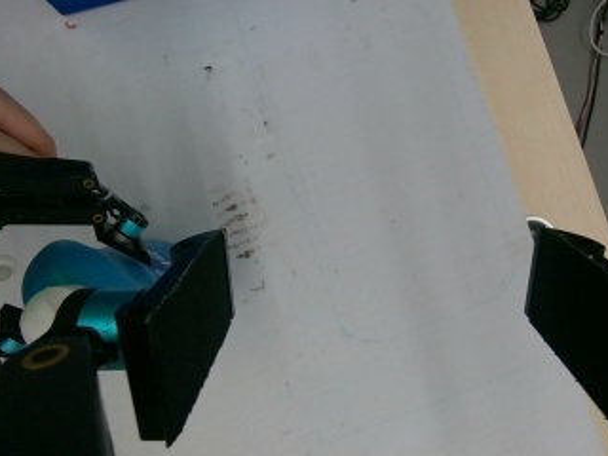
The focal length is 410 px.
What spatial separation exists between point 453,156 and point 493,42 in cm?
13.7

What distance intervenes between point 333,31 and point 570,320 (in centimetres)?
38.6

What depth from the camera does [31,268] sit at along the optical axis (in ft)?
0.781

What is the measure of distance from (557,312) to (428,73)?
363 millimetres

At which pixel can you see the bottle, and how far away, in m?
(76, 272), 0.232 m

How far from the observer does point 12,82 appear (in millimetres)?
409

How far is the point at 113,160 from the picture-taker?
40.1 cm

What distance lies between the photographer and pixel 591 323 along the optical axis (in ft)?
0.239

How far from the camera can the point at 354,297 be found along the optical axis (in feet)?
1.270

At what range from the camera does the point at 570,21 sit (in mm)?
1088

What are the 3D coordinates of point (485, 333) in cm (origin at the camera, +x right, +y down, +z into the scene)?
(17.3, 10.1, 38.1)

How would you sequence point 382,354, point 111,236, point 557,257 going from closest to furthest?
point 557,257, point 111,236, point 382,354

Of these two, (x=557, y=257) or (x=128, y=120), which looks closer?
(x=557, y=257)

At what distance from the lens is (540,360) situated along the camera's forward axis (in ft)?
1.241

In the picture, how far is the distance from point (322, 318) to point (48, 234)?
0.265 metres

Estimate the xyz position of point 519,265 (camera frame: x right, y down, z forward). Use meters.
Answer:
(0.208, 0.036, 0.383)

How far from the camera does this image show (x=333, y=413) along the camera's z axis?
15.07 inches

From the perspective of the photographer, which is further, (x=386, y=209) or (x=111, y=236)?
(x=386, y=209)
